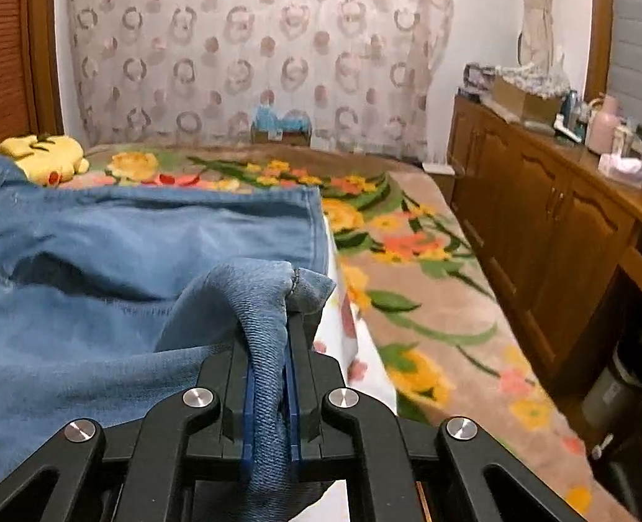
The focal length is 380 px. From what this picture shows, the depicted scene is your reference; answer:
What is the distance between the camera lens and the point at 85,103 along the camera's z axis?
191.9cm

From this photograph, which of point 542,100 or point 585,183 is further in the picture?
point 542,100

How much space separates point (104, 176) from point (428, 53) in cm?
173.0

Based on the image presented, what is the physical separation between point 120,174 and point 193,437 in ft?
4.55

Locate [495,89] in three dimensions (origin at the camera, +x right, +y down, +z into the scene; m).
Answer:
(0.869, -0.788, 1.579)

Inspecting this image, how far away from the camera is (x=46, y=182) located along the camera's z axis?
1.01 metres

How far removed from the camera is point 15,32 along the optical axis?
34.12 inches

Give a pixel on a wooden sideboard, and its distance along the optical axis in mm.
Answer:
(556, 236), 1140 mm

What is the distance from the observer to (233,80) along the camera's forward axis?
1.93 metres

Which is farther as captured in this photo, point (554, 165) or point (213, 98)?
point (213, 98)

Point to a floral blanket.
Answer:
[402, 250]

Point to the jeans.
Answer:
(23, 298)

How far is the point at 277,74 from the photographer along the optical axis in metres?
1.93

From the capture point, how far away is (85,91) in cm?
187.7

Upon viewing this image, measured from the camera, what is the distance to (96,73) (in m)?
1.82

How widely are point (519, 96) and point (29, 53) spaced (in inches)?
78.89

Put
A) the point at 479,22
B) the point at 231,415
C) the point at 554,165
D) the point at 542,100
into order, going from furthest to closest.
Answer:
the point at 479,22
the point at 542,100
the point at 554,165
the point at 231,415

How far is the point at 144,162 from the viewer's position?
1325mm

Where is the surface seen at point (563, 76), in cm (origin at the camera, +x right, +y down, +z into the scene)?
(117.8, -81.0, 138.6)

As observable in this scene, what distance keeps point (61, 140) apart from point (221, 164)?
0.64 meters
